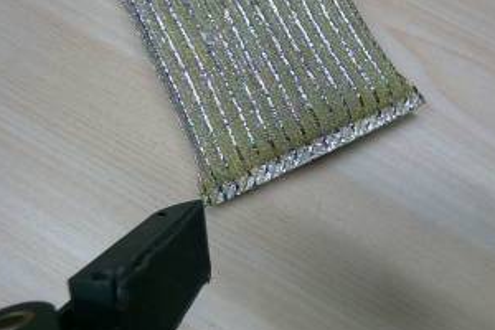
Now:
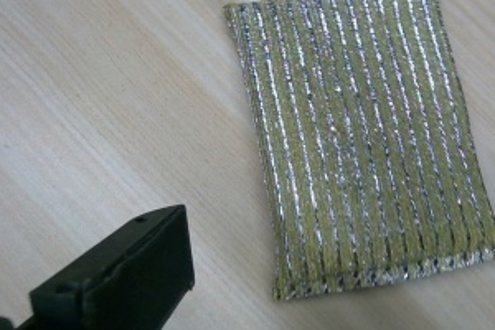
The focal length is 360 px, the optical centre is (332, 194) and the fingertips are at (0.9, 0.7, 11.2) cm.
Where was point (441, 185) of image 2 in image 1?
[333, 52]
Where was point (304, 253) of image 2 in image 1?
[219, 149]
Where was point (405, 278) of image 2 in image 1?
[327, 149]
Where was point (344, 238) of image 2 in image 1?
[252, 122]
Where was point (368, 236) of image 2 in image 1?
[275, 114]
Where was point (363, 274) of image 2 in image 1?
[285, 157]
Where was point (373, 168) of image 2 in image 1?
[263, 52]
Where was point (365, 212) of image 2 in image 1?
[266, 93]
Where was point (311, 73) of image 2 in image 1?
out of view
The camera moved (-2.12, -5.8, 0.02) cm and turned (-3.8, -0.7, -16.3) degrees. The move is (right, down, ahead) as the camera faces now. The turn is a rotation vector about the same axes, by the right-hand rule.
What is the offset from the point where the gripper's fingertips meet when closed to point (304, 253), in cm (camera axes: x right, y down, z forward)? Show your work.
Same point in image 1: (219, 149)
Lens distortion: small
Without the rotation = (219, 149) rotated by (3.8, 0.7, 16.3) degrees = (243, 95)
Shift in y = 95 - 253 = -158 px
Pixels from centre = 95 - 194 = -99 px
Depth = (focal length · move down - pixels from centre · move ahead) / shift = (360 · (-5.8) - (-99) · 0.02) / (-158) = (-2088 - (-1.98)) / (-158) = -2086.02 / (-158) = 13.2 cm
Right of the camera = (x - centre x) · depth / focal length = (304 - 332) · 13.2 / 360 = -1.0 cm
Down from the camera = (y - centre y) · depth / focal length = (253 - 194) · 13.2 / 360 = 2.2 cm
Offset = (right, down, depth) - fingertips = (-1.0, 2.2, 13.2) - (0.9, 0.7, 11.2) = (-1.9, 1.5, 2.0) cm
Between the fingers? no
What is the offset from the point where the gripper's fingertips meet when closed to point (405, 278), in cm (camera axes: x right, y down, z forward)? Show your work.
Same point in image 1: (327, 149)
Lens distortion: small
Without the rotation = (327, 149) rotated by (3.8, 0.7, 16.3) degrees = (348, 126)
Shift in y = 126 - 278 = -152 px
Pixels from centre = 126 - 194 = -68 px
Depth = (focal length · move down - pixels from centre · move ahead) / shift = (360 · (-5.8) - (-68) · 0.02) / (-152) = (-2088 - (-1.36)) / (-152) = -2086.64 / (-152) = 13.7 cm
Right of the camera = (x - centre x) · depth / focal length = (405 - 332) · 13.7 / 360 = 2.8 cm
Down from the camera = (y - centre y) · depth / focal length = (278 - 194) · 13.7 / 360 = 3.2 cm
Offset = (right, down, depth) - fingertips = (2.8, 3.2, 13.7) - (0.9, 0.7, 11.2) = (1.9, 2.5, 2.5) cm
Between the fingers? no
